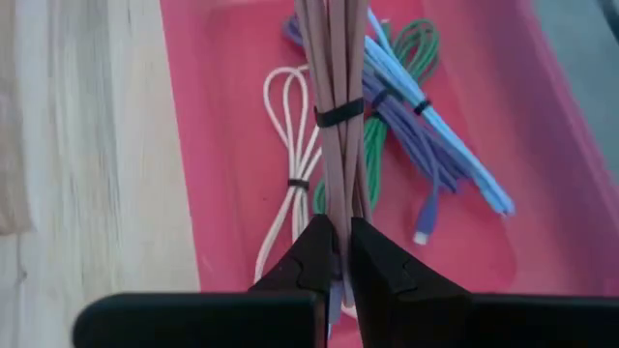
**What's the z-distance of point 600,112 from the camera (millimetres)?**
227 millimetres

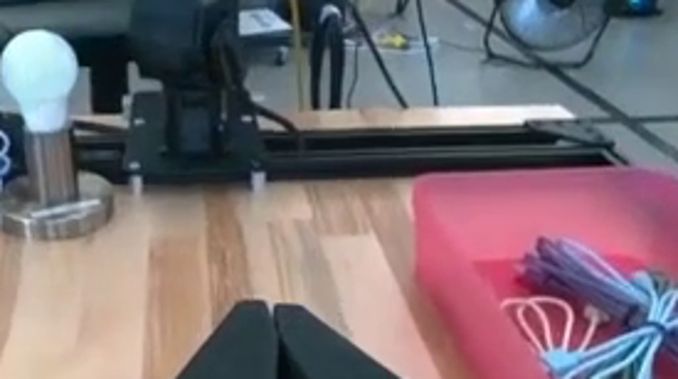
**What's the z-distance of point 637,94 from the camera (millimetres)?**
3781 millimetres

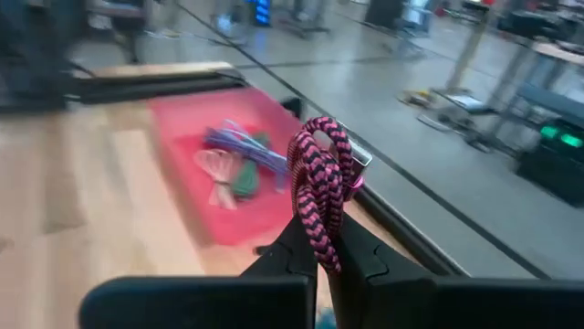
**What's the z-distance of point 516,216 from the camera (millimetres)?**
1878 millimetres

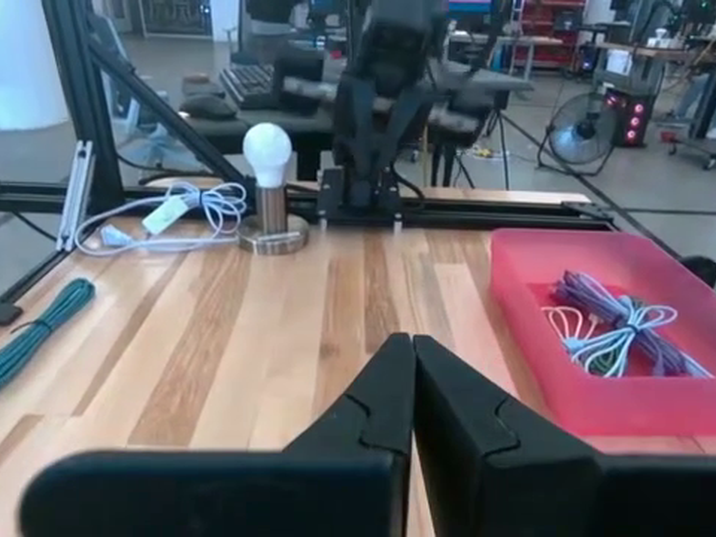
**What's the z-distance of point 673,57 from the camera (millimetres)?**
4053 millimetres

